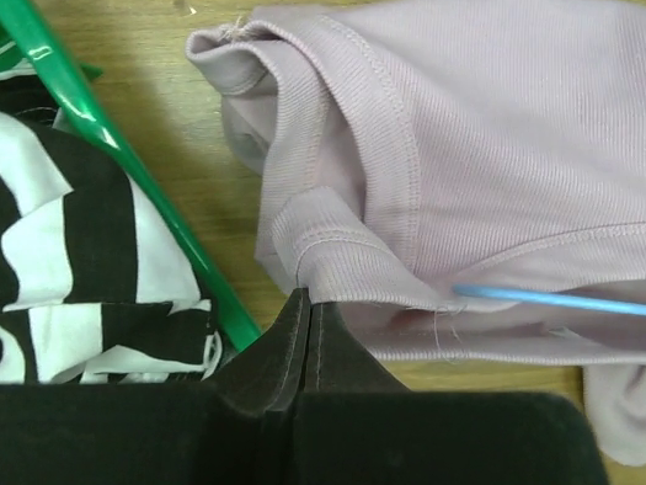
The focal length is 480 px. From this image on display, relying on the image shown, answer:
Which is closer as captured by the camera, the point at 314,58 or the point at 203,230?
the point at 314,58

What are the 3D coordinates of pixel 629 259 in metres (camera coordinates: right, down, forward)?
(0.126, 0.007, 0.194)

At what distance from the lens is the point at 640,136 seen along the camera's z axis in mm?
201

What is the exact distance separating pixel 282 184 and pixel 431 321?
8.0 cm

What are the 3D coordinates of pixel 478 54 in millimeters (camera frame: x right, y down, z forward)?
(65, -79, 200)

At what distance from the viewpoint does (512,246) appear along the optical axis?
19.8 cm

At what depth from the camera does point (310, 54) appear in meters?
0.167

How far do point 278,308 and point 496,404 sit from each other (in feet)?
0.764

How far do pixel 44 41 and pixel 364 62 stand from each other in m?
0.112

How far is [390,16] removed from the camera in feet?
0.639

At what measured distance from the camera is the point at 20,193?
14.7 cm

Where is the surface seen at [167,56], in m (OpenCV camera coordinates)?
(-0.073, -0.088, 0.229)

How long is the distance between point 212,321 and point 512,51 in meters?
0.166

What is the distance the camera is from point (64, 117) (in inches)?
7.27

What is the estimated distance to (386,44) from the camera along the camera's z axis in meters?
0.189

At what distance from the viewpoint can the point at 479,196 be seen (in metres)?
0.195

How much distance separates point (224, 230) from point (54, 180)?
0.106 m

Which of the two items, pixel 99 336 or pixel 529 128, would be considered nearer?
pixel 99 336

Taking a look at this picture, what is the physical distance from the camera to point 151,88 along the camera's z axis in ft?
0.759

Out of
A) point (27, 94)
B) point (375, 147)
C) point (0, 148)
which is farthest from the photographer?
point (27, 94)

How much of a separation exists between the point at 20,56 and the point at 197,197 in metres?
0.100

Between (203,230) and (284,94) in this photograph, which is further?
(203,230)

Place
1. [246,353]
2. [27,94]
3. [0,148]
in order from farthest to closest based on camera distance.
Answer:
[27,94] → [0,148] → [246,353]
